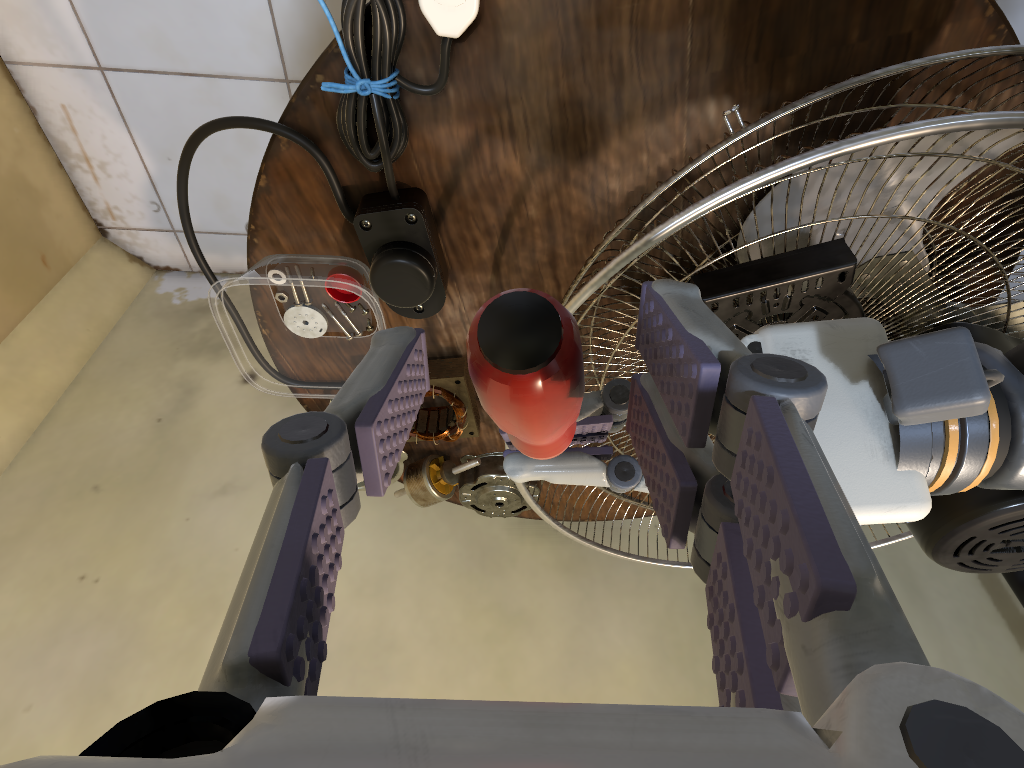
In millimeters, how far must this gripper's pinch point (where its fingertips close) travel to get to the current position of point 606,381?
433

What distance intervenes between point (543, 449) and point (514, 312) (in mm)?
85

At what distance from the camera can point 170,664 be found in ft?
2.128

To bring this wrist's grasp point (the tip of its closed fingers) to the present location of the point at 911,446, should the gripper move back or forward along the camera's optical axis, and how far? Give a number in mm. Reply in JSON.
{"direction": "forward", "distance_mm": 68}

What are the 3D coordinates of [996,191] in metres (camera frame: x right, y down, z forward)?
(0.365, -0.145, 0.402)

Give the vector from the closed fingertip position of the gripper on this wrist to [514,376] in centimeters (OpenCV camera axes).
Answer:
(-0.4, -0.3, -2.1)

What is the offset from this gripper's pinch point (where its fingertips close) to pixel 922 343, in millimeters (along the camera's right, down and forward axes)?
(119, -13, 29)

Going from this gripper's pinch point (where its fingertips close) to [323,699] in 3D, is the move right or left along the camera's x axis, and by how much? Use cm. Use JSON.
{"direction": "left", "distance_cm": 1.9}

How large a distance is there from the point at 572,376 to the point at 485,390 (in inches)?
0.76

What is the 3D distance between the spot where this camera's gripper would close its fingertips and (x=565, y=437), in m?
0.060

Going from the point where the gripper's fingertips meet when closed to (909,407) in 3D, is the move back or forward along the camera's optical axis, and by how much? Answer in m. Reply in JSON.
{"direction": "forward", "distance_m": 0.028}

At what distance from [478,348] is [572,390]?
25mm

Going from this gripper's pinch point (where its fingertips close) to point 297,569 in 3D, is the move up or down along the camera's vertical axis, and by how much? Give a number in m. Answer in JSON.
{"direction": "down", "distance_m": 0.023}

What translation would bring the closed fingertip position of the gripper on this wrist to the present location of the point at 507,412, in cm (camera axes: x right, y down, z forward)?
(-0.5, 0.6, -0.3)

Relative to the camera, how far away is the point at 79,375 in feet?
3.110

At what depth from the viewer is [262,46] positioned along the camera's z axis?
0.852 metres

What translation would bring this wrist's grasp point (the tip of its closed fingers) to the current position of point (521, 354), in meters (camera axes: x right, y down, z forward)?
(-0.002, -0.007, -0.023)

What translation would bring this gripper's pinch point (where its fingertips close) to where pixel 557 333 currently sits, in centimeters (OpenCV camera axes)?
(0.5, -1.2, -2.2)

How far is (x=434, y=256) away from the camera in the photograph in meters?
0.406

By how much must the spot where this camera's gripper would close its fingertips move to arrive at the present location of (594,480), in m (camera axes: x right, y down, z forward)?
(0.032, 0.041, 0.101)
